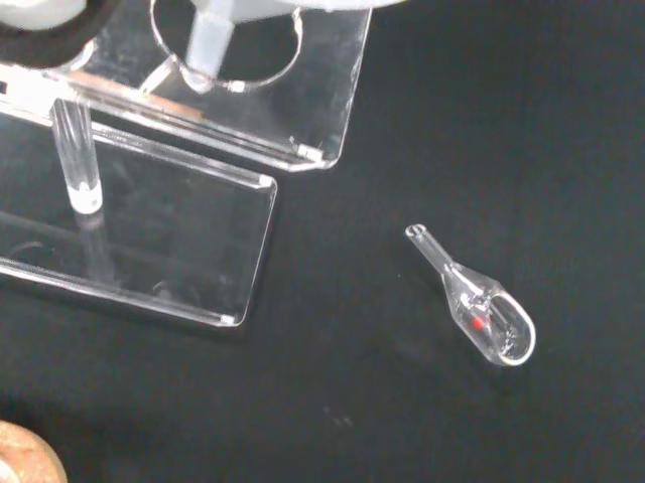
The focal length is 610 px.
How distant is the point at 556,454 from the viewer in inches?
14.90

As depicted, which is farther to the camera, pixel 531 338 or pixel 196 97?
pixel 531 338

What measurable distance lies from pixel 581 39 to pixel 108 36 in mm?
438

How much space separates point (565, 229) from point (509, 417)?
14.2 centimetres

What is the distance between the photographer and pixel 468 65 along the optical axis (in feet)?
1.52

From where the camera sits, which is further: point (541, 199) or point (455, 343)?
point (541, 199)

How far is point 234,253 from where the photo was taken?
14.33 inches

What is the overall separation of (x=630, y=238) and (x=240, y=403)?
304mm

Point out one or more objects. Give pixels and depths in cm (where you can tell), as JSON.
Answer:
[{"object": "small glass bulb", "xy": [484, 313]}, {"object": "stem", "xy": [209, 45], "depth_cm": 17.8}]

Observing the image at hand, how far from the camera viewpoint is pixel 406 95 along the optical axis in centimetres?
43.9

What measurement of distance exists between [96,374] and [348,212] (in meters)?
0.18

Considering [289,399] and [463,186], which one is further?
[463,186]

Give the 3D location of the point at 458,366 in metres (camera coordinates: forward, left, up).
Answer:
(0.380, -0.082, -0.077)

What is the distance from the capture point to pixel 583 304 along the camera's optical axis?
420 millimetres

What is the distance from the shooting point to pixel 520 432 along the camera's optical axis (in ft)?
1.24

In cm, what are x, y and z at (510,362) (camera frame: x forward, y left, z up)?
(37.8, -11.3, -7.4)

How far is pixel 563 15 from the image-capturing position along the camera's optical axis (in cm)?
51.1

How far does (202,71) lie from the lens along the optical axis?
0.595ft
